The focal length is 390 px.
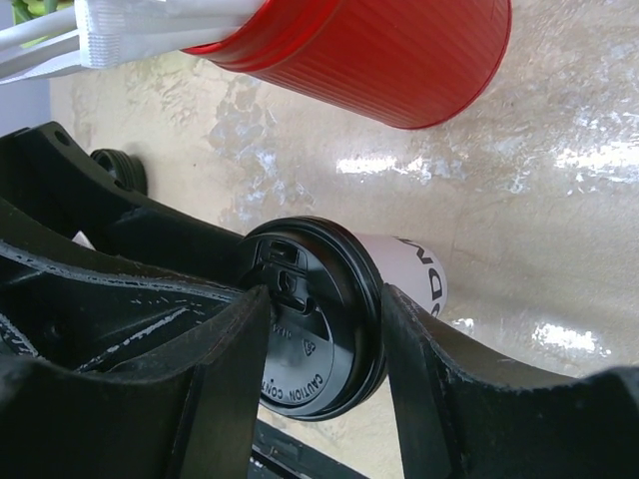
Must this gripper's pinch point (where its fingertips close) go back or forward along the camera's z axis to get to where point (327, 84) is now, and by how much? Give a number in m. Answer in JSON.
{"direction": "forward", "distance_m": 0.019}

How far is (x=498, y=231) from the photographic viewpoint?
0.734 ft

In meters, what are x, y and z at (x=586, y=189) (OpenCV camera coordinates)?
(0.130, -0.028, 0.196)

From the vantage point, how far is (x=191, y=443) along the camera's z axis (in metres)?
0.065

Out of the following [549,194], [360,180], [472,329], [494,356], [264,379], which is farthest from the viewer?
[360,180]

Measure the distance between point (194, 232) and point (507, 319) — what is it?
179 mm

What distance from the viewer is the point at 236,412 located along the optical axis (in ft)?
0.316

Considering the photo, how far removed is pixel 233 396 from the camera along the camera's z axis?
0.093 metres

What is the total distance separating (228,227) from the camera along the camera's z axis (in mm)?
381

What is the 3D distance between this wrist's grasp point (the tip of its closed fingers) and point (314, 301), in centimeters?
0.5

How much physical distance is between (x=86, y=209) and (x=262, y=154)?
0.602 ft

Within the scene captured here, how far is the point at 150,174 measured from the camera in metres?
0.472

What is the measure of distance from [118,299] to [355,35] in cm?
12.9

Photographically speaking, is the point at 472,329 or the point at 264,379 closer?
the point at 264,379

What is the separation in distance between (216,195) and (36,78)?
0.905 ft

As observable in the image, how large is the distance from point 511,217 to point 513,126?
0.050 m

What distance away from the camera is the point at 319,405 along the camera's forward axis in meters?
0.153

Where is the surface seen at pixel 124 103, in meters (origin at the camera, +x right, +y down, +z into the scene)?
(-0.265, -0.186, 0.507)

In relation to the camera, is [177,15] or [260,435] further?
[260,435]

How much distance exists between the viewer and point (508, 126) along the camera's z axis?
217 millimetres

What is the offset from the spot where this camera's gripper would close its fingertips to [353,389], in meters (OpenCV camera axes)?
(0.012, 0.037, 0.000)

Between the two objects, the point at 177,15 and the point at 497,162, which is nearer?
the point at 177,15

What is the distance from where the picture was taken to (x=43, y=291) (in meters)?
0.135

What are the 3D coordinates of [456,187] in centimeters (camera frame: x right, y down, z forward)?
(7.8, -3.6, 23.8)

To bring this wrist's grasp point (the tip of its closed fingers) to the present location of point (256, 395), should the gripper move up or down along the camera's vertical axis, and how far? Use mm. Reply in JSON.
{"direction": "down", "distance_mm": 29}

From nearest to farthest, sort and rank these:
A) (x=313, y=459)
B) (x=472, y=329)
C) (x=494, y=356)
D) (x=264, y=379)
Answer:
(x=494, y=356)
(x=264, y=379)
(x=472, y=329)
(x=313, y=459)

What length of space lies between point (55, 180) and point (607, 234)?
0.862 ft
